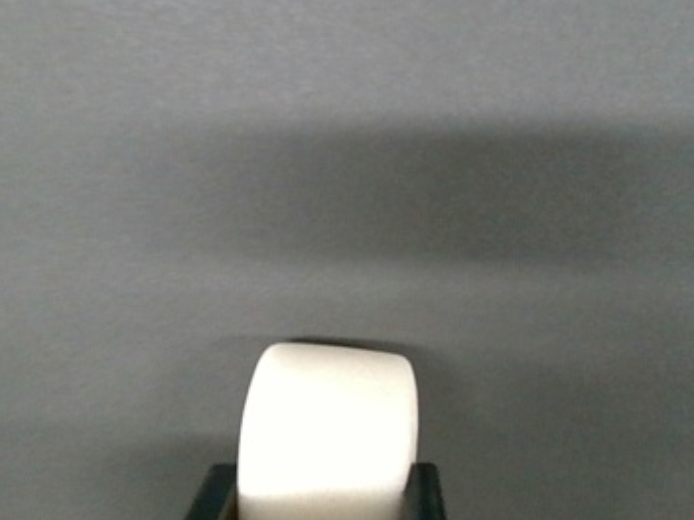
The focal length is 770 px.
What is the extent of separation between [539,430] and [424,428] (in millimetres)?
26

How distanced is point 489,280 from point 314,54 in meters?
0.061

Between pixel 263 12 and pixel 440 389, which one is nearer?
pixel 263 12

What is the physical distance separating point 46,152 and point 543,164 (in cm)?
10.5

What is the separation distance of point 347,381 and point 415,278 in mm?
28

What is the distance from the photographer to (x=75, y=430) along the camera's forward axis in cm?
18.1

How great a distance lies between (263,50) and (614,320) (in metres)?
0.095

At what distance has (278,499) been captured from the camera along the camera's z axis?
0.466 ft

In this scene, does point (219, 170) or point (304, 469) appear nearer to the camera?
point (304, 469)

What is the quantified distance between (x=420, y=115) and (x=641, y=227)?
53 millimetres

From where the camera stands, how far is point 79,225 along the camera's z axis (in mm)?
167

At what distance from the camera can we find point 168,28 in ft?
0.508

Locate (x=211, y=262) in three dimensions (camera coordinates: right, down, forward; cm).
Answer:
(-2.9, 0.1, 16.8)

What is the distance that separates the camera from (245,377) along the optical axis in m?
0.175

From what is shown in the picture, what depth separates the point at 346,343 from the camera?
172 mm

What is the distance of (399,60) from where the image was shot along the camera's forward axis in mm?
155

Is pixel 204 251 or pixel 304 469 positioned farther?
pixel 204 251

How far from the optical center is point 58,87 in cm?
15.9

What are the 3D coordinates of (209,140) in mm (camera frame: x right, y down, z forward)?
(-29, -25, 161)

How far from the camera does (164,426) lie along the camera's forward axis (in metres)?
0.180

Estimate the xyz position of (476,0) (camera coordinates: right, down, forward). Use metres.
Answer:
(0.026, -0.052, 0.151)
